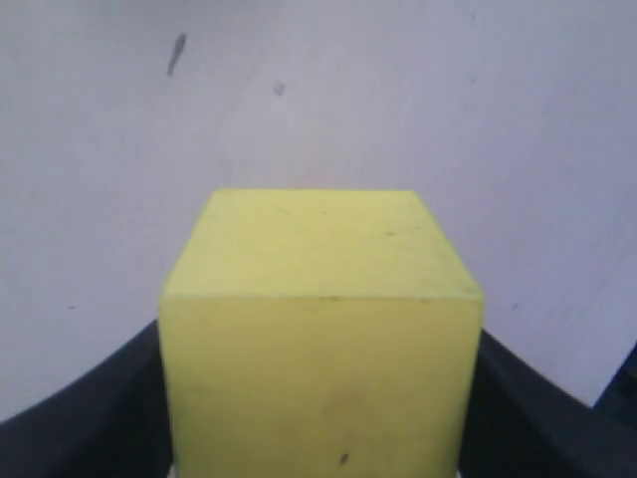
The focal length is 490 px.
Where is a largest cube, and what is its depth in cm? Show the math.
Location: (321, 311)
Opposite edges: (160, 334), (479, 334)
Span in pixels = 479 - 160 = 319 px
True span ≈ 5.7 cm
Depth = focal length × true span / span in pixels = 490 × 5.7 / 319 = 8.8 cm
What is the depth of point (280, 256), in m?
0.096
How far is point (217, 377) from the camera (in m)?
0.090
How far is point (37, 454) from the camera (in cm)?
6.1
